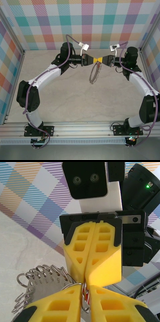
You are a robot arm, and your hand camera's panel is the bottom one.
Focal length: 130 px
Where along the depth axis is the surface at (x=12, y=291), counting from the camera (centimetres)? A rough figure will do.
38
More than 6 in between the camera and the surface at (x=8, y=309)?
Yes.
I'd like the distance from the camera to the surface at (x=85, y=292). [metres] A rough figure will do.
0.09
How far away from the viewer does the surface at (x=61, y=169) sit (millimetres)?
535
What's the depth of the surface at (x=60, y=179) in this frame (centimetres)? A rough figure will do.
55
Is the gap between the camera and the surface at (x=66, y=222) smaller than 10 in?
Yes.
